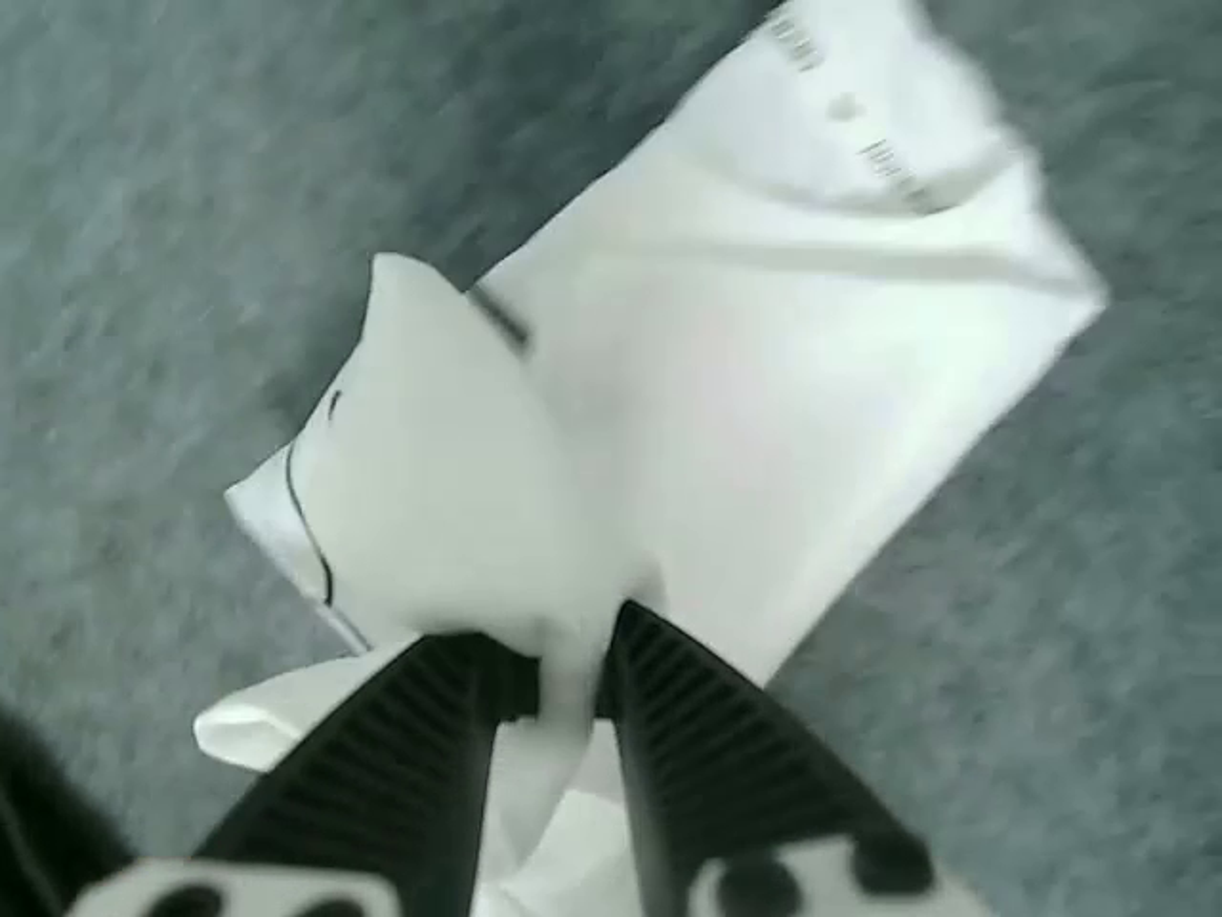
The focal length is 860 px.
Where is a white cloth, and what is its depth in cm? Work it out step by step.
Pixel: (795, 304)
Edges: (636, 149), (940, 482)
Span in pixels = sqrt((940 - 636)^2 + (482 - 149)^2) = 451 px
Real span ≈ 10.8 cm
Distance = focal length * real span / span in pixels = 860 * 10.8 / 451 = 20.6 cm
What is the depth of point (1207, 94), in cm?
20.3
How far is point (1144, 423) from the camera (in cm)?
21.3
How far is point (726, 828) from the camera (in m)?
0.083
